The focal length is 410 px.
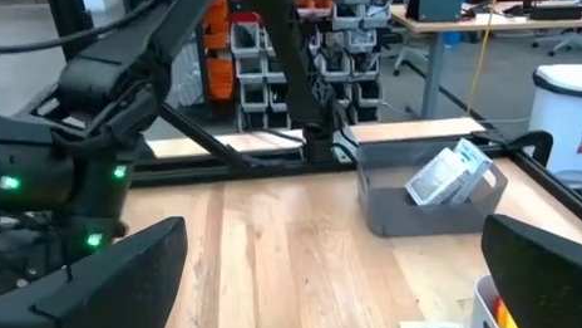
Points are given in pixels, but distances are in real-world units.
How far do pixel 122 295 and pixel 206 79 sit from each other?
277.3 centimetres

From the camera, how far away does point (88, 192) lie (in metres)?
0.32

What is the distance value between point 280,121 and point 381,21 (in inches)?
31.15

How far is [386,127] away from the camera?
2.914 ft

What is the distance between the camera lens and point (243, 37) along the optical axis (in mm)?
2293

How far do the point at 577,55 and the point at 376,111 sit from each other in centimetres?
299.4

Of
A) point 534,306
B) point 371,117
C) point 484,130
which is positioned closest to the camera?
point 534,306

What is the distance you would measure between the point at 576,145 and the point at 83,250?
7.439 ft

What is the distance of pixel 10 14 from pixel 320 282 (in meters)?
6.42

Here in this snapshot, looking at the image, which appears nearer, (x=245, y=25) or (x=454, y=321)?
(x=454, y=321)

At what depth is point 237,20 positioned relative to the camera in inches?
90.29

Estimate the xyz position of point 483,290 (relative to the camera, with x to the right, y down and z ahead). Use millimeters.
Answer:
(193, 127, 403)

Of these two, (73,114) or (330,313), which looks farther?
(330,313)

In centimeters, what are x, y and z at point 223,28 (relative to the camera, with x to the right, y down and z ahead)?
(-42.3, -85.3, 255.4)

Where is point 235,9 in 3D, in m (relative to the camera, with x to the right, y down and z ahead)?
(-0.318, -0.878, 2.305)

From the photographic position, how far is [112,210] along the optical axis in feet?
1.10

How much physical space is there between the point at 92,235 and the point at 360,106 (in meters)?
2.22

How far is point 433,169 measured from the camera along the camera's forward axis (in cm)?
63.7

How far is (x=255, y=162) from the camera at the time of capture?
726mm

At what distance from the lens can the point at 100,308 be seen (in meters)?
0.07

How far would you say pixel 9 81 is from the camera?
356.4 cm

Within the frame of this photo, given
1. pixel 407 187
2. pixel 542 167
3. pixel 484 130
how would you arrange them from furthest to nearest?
pixel 484 130
pixel 542 167
pixel 407 187

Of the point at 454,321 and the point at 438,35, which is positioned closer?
the point at 454,321
